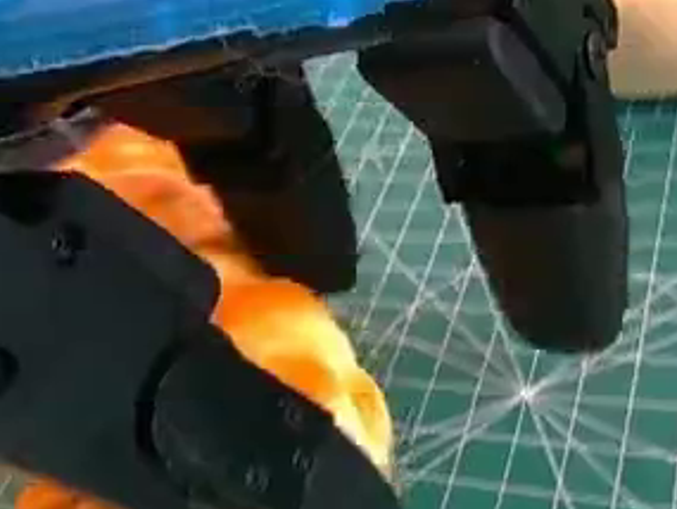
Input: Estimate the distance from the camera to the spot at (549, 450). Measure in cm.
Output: 16.3 centimetres
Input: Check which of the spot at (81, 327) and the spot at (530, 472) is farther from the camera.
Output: the spot at (530, 472)
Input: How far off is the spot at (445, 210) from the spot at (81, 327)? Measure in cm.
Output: 13.6 centimetres
